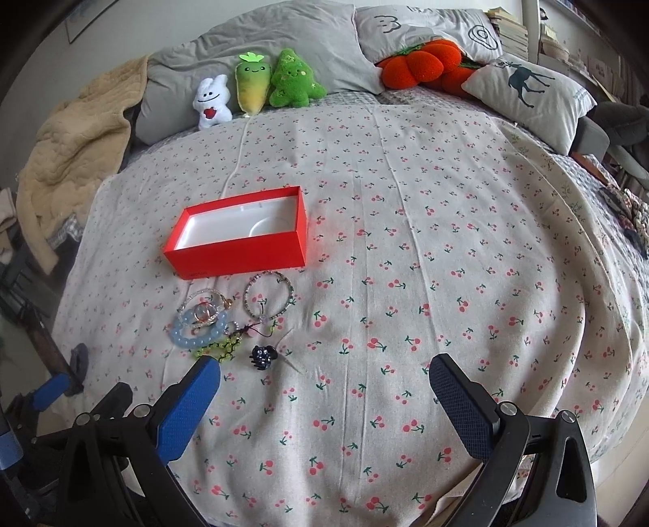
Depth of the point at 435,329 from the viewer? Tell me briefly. Maybe 23.3 cm.
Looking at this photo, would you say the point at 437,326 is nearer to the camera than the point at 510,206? yes
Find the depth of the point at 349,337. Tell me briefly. Estimated at 23.9 cm.
